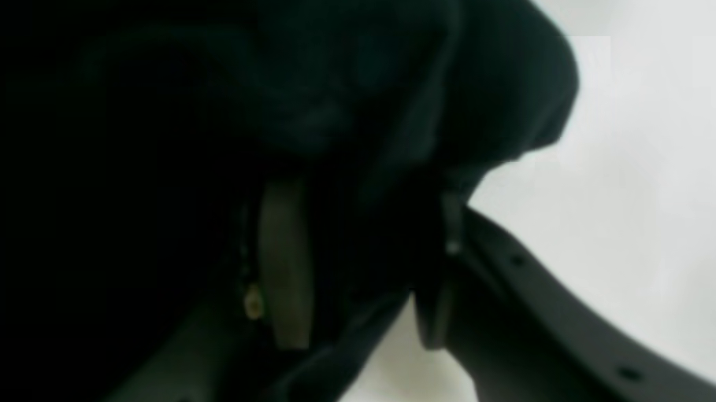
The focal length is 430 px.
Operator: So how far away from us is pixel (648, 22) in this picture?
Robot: 5.4 inches
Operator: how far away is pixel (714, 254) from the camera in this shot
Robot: 5.0 inches
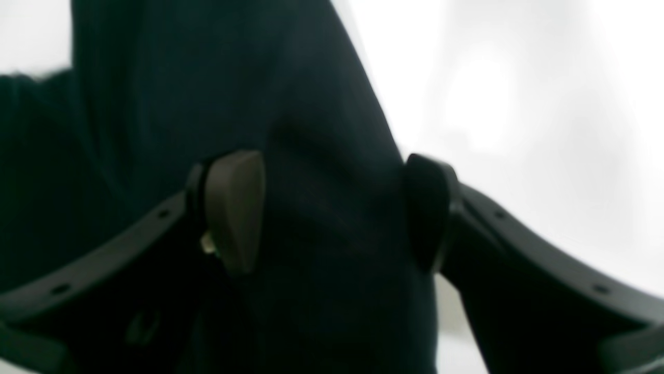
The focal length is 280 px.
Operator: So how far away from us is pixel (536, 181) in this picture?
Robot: 4.7 inches
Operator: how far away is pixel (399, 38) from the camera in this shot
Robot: 5.3 inches
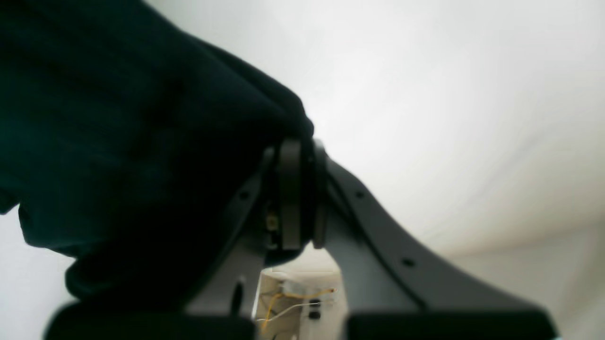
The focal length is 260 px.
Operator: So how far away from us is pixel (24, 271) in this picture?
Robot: 15.4 inches
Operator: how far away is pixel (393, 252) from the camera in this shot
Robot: 2.4 inches
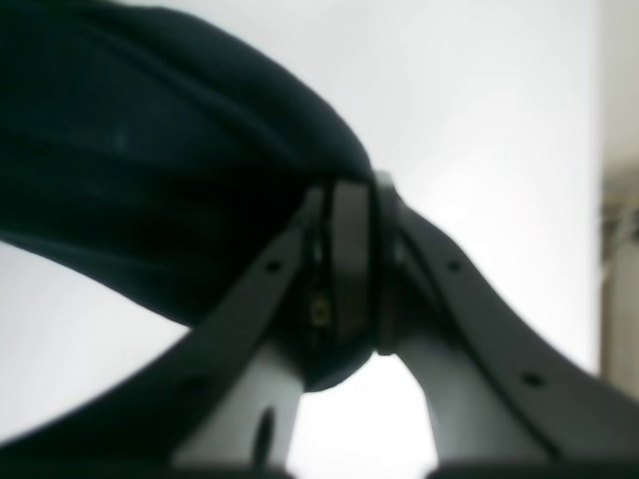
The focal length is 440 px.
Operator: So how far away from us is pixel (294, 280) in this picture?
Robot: 3.4 inches
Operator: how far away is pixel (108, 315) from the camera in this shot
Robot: 11.6 inches
